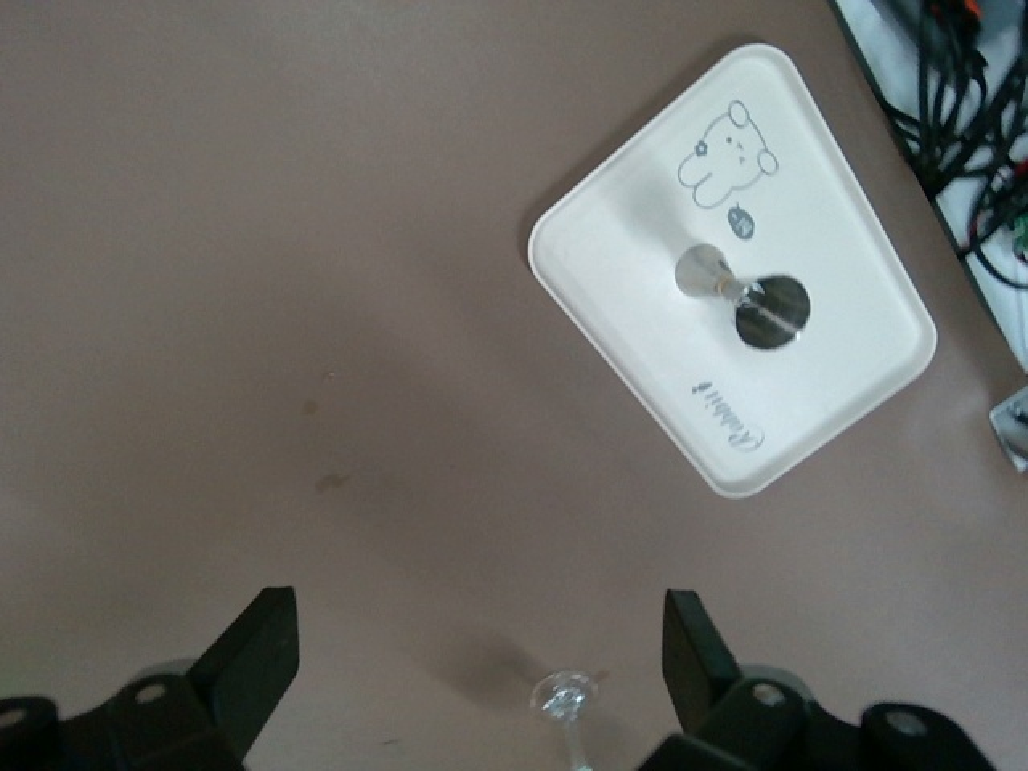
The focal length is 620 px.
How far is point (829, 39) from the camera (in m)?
0.418
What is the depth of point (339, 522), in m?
0.524
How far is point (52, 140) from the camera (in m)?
0.388
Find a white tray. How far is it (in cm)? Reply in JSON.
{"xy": [736, 169], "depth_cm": 44.4}
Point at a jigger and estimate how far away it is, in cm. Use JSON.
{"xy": [773, 304], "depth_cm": 35.7}
